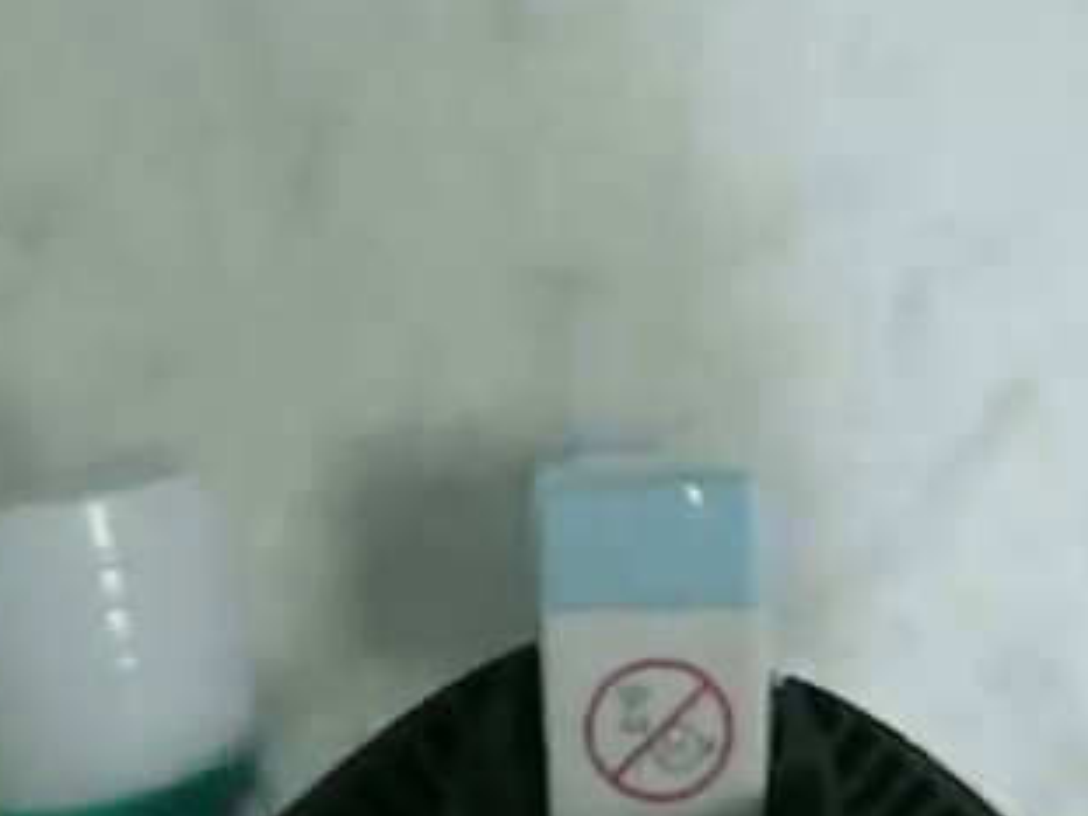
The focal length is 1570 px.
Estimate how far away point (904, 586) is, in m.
0.165
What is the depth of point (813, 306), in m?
0.160
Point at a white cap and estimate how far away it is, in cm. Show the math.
Position in the image: (113, 723)
Edges: (65, 489), (118, 796)
Span in the image = sqrt((118 - 65)^2 + (796 - 489)^2) = 312 px
True span: about 2.8 cm
Distance = focal length * true span / span in the image = 1570 * 2.8 / 312 = 14.1 cm
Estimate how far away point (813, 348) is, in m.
0.160
